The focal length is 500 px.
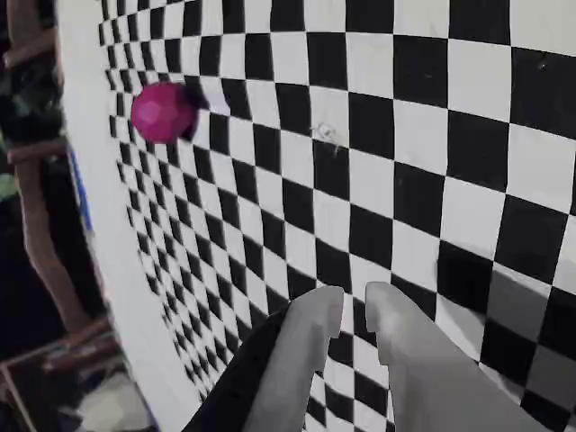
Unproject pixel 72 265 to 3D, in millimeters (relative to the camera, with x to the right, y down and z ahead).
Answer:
(-454, 96, 781)

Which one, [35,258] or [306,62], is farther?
[35,258]

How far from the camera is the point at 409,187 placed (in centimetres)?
15.1

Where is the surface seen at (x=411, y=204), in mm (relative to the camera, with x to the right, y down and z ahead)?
(27, -2, 153)

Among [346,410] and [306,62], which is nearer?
[306,62]

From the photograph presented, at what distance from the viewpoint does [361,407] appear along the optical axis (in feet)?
0.71

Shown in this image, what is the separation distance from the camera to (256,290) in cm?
25.4

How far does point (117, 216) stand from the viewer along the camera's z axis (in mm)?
439

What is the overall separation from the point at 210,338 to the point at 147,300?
14.2 cm

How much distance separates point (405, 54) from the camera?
5.34 inches

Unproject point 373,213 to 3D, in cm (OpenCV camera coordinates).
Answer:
(1.7, 0.0, 16.7)

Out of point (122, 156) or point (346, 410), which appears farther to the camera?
point (122, 156)

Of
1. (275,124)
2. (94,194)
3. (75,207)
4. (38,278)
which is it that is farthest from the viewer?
(38,278)

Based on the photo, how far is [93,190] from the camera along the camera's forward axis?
0.49 meters

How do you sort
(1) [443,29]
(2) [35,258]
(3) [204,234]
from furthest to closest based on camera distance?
(2) [35,258] > (3) [204,234] > (1) [443,29]

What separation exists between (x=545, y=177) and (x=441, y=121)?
3.5 cm

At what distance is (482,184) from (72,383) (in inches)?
59.73

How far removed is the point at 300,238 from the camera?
206mm

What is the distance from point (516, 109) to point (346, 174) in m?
0.07

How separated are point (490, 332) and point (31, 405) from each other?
1530 millimetres

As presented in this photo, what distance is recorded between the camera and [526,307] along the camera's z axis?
128 millimetres

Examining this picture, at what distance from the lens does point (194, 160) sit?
0.868 ft

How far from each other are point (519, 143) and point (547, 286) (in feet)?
0.13
